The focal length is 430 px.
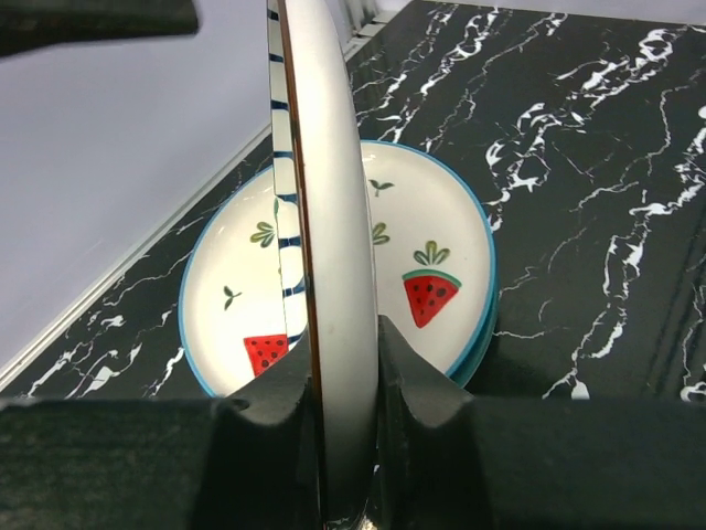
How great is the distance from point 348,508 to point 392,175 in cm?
22.9

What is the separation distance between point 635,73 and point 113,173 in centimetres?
47.0

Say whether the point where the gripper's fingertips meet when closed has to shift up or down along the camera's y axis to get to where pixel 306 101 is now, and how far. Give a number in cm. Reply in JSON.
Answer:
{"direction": "up", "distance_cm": 5.3}

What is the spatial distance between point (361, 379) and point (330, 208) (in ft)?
0.113

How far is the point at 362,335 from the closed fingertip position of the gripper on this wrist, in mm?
64

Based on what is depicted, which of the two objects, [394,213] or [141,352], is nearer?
[394,213]

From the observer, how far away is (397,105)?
40.2cm

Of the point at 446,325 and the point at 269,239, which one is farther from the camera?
the point at 269,239

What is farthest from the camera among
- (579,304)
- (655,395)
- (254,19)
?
(254,19)

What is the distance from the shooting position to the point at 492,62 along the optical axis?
399mm

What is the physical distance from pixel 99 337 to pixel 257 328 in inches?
6.20

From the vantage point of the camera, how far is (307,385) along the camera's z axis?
86mm

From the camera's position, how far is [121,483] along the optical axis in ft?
0.099

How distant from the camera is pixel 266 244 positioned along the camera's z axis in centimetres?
30.7

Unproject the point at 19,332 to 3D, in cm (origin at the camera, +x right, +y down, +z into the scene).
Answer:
(-30.4, 5.7, 38.4)

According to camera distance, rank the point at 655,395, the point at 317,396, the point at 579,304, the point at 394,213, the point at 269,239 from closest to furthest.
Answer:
1. the point at 317,396
2. the point at 655,395
3. the point at 579,304
4. the point at 394,213
5. the point at 269,239

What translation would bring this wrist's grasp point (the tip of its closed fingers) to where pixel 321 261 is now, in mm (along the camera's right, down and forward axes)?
(-5, -21, -66)

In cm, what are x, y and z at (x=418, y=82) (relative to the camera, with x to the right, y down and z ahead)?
(5.9, -18.0, 41.3)

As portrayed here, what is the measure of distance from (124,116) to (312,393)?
0.421 meters

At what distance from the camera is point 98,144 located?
1.307ft

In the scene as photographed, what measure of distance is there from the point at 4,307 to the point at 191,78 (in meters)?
0.281

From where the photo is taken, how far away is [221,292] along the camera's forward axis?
29.4 centimetres

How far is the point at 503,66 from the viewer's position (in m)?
0.391

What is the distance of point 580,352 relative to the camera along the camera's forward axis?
0.236 metres

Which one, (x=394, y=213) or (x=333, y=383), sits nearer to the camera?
(x=333, y=383)

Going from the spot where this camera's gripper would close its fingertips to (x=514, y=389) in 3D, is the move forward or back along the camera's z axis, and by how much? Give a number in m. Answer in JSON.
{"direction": "forward", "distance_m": 0.086}

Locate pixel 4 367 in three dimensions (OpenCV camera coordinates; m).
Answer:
(-0.294, 0.081, 0.356)
